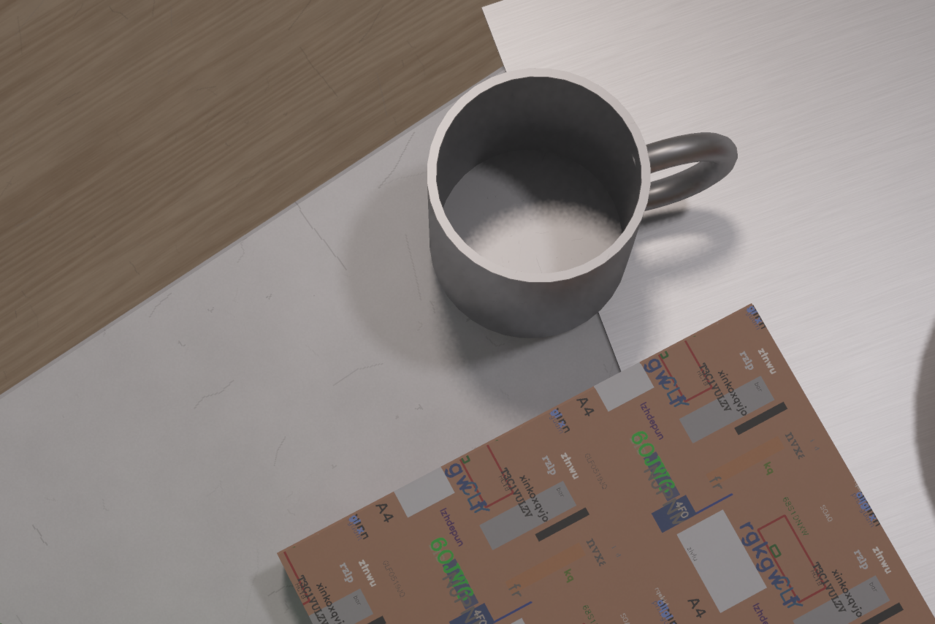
Prompt: What's the distance from my viewpoint to the mug at <548, 197>? (Unit: inches)
Response: 30.3

Prompt: Does the gap between the lens and point <727, 399> exceed 10 in?
Response: Yes.

Prompt: Quick sanity check: point <410, 527> more than 65 in out from the camera?
Response: No.

Prompt: Which one is farther, camera-wise: point <317, 36> or point <687, 422>?
Response: point <317, 36>

Prompt: Distance between point <410, 527> and the mug at <548, 197> please
(Unit: inches)
Response: 5.4

Prompt: Straight-line distance, point <727, 399> to point <785, 593>? (Unit: inches)
Response: 2.8

Prompt: How far off is point <603, 449> from whoever took this picture? (Unit: inches)
Response: 28.5

